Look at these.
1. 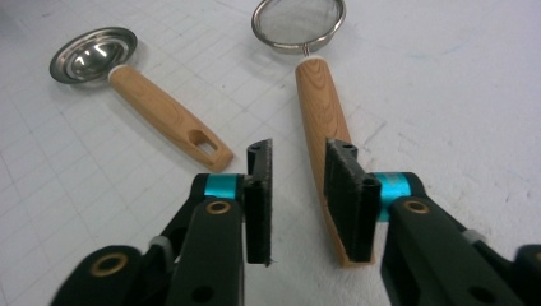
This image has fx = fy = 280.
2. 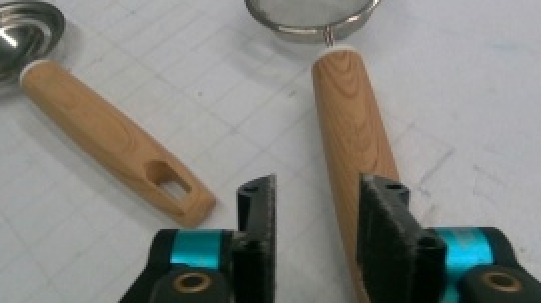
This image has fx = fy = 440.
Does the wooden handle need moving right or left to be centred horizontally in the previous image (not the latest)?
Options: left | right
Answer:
right
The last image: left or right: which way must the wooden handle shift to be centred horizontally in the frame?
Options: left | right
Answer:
right
